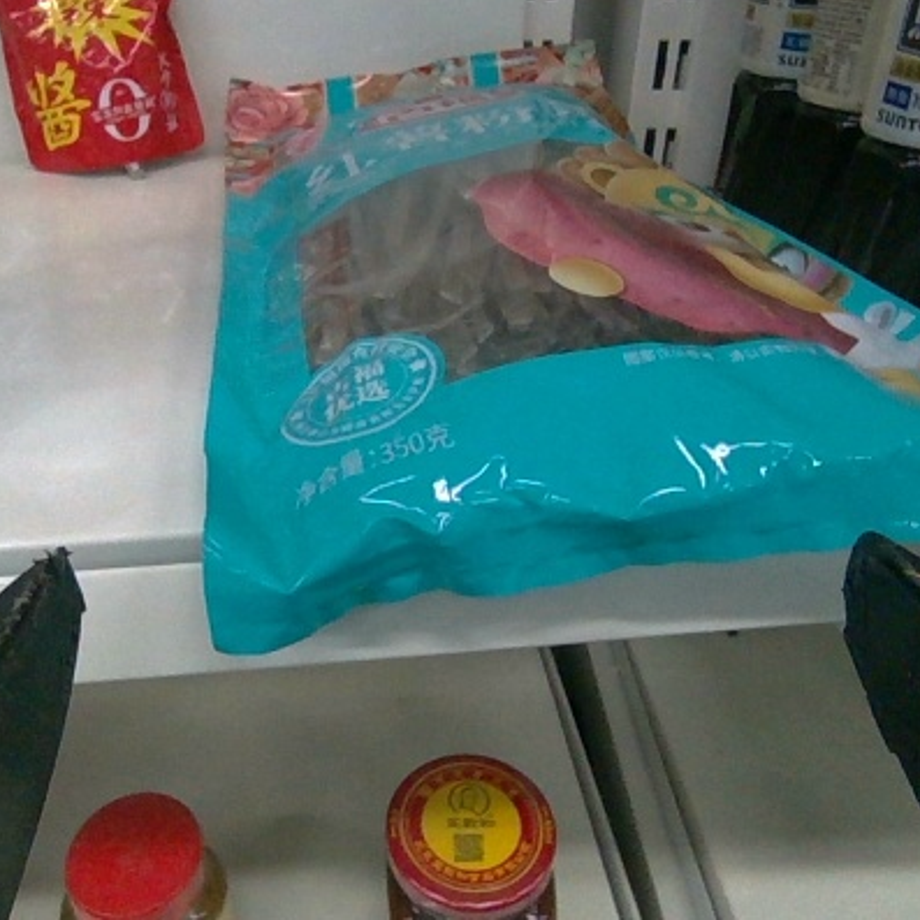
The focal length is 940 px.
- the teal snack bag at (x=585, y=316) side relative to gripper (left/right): right
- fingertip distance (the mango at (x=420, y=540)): not visible
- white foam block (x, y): not found
